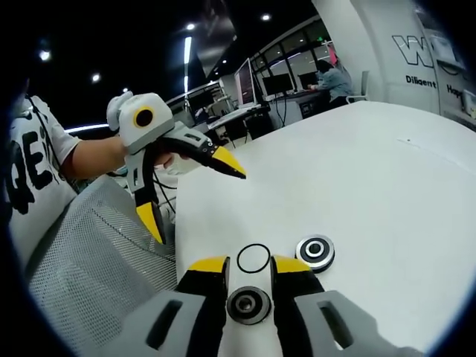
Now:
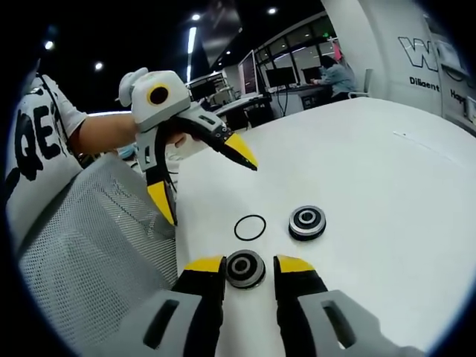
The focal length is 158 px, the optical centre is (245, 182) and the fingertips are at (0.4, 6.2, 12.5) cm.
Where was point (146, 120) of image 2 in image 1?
[134, 142]
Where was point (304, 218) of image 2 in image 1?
[312, 250]
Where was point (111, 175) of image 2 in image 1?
[105, 200]
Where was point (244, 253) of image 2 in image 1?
[248, 291]
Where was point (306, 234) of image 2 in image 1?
[314, 268]
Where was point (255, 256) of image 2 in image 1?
[259, 292]
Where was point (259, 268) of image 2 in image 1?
[264, 306]
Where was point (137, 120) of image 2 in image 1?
[126, 143]
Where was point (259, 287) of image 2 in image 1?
[265, 321]
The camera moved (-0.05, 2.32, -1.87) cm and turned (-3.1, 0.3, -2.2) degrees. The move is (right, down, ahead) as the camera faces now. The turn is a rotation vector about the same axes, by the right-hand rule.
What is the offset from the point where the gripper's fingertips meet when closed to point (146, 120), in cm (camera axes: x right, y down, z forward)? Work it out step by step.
Match in image 1: (134, 142)
Lens distortion: too large to triangulate
Estimated depth ≈ 15.0 cm
Right of the camera ≈ -11.7 cm
Down from the camera ≈ -7.4 cm
Offset = (right, down, depth) - fingertips = (-11.7, -7.4, 15.0) - (0.4, 6.2, 12.5) = (-12.1, -13.6, 2.5) cm
Would closing now pinch that exact spot? no
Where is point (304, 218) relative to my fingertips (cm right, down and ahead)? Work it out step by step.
Match in image 1: (312, 250)
Lens distortion: too large to triangulate
Estimated depth ≈ 16.3 cm
Right of the camera ≈ 6.6 cm
Down from the camera ≈ 4.0 cm
Offset = (right, down, depth) - fingertips = (6.6, 4.0, 16.3) - (0.4, 6.2, 12.5) = (6.2, -2.2, 3.8) cm
Would closing now pinch that exact spot? no
